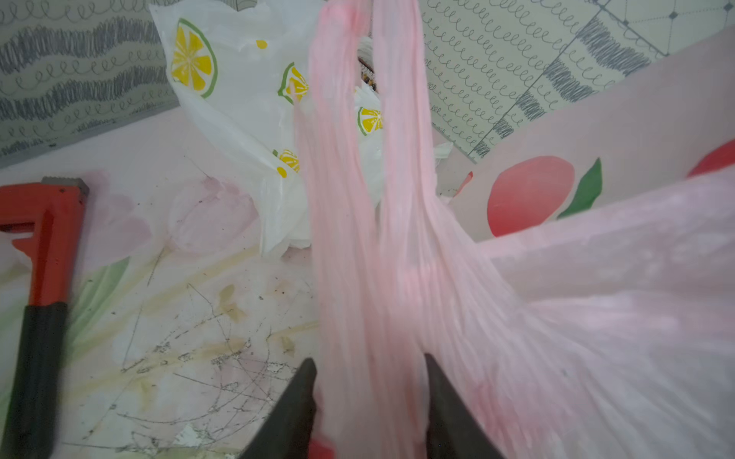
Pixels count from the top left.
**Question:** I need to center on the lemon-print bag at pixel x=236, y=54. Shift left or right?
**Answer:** left

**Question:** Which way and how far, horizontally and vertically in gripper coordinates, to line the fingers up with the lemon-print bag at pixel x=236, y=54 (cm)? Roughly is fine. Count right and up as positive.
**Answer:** -15, 12

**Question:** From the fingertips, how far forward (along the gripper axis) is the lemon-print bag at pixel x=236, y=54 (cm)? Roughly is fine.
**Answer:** 28

